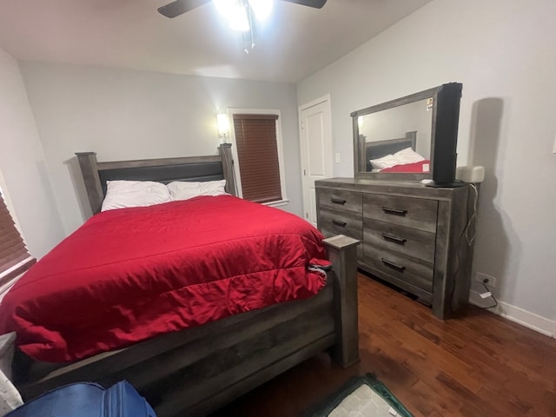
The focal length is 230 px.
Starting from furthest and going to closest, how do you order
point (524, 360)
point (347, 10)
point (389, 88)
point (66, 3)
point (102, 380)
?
point (389, 88) > point (347, 10) > point (66, 3) > point (524, 360) > point (102, 380)

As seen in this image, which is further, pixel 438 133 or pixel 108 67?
pixel 108 67

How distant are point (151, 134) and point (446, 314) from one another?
11.2 ft

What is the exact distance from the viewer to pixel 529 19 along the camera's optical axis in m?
1.33

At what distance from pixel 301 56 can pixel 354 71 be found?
624 mm

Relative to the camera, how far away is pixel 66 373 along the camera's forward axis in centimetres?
74

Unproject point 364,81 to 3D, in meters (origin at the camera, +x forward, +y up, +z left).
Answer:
(2.46, 1.38, -0.94)

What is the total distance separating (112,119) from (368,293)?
3249 mm

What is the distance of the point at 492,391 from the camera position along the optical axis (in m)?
1.12

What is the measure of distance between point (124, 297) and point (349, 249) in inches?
39.5

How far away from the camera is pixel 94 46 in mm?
2061

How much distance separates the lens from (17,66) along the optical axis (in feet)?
7.11

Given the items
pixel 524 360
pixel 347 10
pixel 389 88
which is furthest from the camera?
pixel 389 88

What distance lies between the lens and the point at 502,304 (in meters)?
1.62

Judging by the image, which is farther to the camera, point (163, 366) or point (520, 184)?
point (520, 184)

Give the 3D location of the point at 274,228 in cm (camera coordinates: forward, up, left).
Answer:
(115, -10, 2)

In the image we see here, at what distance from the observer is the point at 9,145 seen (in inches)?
72.9

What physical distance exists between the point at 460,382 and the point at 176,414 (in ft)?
4.53

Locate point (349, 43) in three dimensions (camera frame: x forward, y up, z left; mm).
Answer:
(2369, 1720, -749)

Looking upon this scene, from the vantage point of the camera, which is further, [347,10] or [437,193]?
[347,10]

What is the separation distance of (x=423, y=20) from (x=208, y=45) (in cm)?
189

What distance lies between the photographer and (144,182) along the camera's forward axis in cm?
259

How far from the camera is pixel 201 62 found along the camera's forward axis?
253cm
